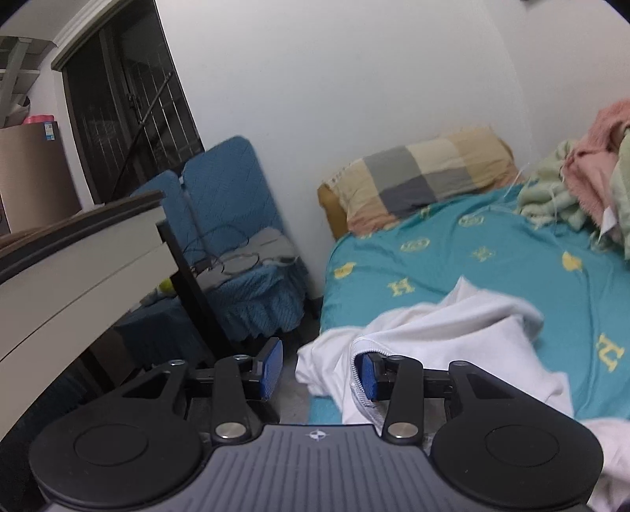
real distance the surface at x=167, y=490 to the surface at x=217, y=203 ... 130 centimetres.
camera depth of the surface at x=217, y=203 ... 122 centimetres.
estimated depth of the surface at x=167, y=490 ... 4 centimetres.
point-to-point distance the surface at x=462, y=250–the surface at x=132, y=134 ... 166 centimetres.
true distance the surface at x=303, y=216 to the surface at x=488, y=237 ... 84 centimetres.
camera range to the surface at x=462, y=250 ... 58 centimetres.
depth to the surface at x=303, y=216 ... 127 centimetres.
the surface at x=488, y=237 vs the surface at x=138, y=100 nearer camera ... The surface at x=488, y=237.
